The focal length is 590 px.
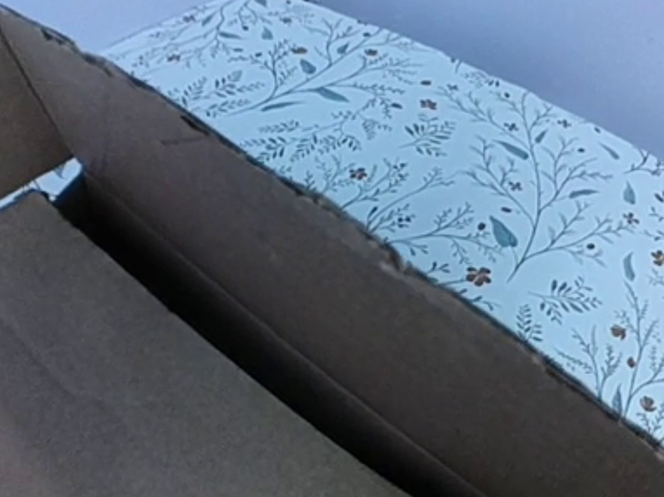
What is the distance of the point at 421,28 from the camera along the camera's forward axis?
0.683 metres

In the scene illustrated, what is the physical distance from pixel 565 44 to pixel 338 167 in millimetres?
315

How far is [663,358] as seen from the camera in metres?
0.352

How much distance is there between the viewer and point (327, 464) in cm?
10.7

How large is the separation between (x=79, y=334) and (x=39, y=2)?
48.5 cm

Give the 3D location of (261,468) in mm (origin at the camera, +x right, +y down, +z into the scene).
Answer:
(-14, 41, 107)

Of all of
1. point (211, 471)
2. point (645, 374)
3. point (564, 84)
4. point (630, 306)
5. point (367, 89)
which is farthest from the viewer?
point (564, 84)

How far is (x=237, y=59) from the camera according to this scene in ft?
1.852

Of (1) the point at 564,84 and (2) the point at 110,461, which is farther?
(1) the point at 564,84

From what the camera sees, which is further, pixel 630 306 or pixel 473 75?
pixel 473 75

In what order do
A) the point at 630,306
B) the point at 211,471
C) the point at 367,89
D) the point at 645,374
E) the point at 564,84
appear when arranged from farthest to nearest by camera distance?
the point at 564,84
the point at 367,89
the point at 630,306
the point at 645,374
the point at 211,471

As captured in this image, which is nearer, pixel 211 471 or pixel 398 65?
pixel 211 471

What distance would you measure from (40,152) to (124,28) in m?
0.495

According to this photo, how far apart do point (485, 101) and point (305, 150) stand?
7.69 inches

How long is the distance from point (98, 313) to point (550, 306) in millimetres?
320

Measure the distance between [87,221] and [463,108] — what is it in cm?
43.9

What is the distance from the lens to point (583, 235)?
42.9 cm

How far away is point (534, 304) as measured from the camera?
14.88 inches

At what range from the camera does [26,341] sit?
0.123m

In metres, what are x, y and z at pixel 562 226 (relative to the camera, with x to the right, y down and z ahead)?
(0.177, -0.018, 0.433)

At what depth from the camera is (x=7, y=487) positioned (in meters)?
0.101

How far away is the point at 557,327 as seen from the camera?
0.365 meters

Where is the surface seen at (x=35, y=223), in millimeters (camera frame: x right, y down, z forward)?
(-79, -7, 145)
